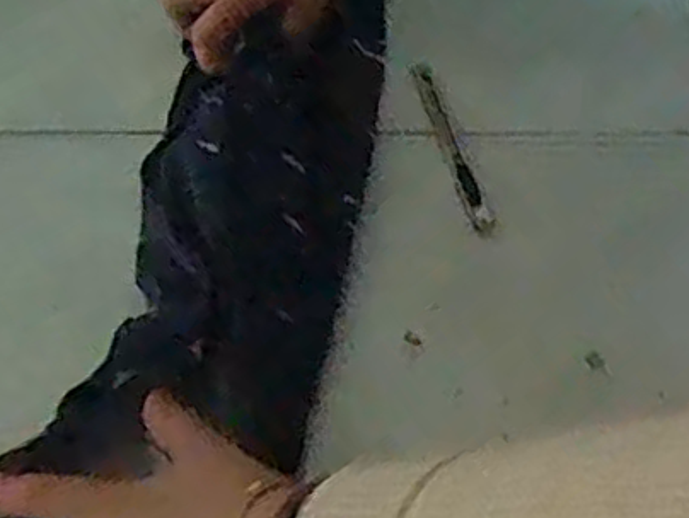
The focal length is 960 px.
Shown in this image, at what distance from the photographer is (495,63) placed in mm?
583

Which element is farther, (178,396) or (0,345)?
(0,345)

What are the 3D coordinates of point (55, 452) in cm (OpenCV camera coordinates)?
(-12.3, 8.2, 44.5)

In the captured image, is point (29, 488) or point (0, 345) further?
point (0, 345)

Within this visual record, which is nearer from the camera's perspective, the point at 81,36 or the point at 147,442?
the point at 147,442

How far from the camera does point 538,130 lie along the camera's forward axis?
564 millimetres

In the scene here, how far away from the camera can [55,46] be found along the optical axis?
61.5 centimetres

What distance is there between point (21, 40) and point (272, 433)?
0.32 metres

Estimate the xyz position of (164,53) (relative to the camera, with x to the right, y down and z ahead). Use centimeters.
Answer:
(-11.0, -12.8, 59.7)

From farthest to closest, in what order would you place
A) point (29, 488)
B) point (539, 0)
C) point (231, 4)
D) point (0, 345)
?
point (539, 0) > point (231, 4) > point (0, 345) > point (29, 488)

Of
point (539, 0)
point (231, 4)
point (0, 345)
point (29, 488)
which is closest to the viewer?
point (29, 488)

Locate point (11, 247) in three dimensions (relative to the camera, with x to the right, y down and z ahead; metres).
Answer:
(-0.172, -0.008, 0.526)

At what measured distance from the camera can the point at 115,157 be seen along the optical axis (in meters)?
0.56

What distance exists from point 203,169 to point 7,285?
0.12 meters

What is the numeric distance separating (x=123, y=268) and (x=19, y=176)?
90mm

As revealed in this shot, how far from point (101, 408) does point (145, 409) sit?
0.92 inches

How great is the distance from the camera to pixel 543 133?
56.4 cm

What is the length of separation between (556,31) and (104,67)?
28.4 centimetres

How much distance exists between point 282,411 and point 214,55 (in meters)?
0.22

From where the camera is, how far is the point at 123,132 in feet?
1.87

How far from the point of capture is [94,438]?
44.5cm

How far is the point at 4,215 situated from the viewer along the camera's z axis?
0.54 meters

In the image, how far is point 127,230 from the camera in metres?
0.53
